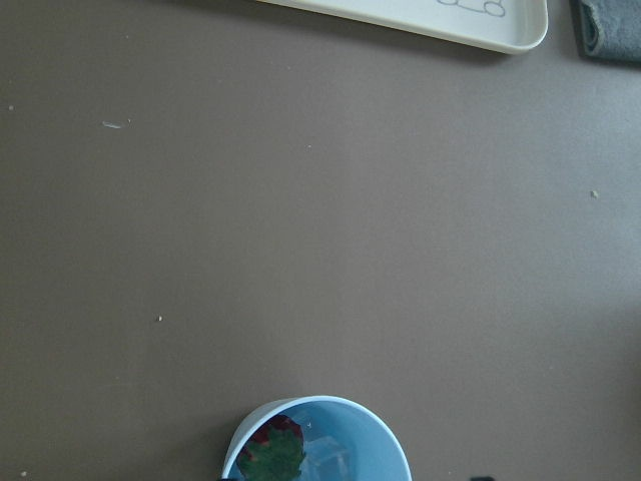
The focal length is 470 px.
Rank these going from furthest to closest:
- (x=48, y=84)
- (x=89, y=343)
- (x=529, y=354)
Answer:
(x=529, y=354)
(x=48, y=84)
(x=89, y=343)

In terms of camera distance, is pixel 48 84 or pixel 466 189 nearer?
pixel 48 84

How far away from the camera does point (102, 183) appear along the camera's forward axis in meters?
0.255

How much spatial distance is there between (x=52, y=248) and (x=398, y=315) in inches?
7.71

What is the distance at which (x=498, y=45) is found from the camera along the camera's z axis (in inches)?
13.03

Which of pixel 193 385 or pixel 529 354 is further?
pixel 529 354

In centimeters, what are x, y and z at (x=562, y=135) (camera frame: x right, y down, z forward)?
(18.1, -8.0, 34.8)

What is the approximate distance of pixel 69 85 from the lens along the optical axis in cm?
26.1

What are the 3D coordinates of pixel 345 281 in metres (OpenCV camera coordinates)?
(0.014, 0.023, 0.280)

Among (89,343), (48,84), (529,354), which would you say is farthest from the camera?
(529,354)

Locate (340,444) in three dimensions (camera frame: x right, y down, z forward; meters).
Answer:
(0.010, 0.104, 0.240)

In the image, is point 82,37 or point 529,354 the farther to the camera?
point 529,354

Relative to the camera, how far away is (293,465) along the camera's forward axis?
0.242 meters

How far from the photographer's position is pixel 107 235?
250mm

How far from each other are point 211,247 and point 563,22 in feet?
1.088

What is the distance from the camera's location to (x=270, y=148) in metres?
0.285

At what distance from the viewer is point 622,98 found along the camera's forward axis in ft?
1.224

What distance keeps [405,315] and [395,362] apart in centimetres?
2.9

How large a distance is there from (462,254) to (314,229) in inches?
3.94

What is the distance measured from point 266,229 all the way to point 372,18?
0.162 m

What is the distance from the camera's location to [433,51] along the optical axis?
0.332 meters

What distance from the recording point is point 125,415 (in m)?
0.235

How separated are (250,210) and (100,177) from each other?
0.083m
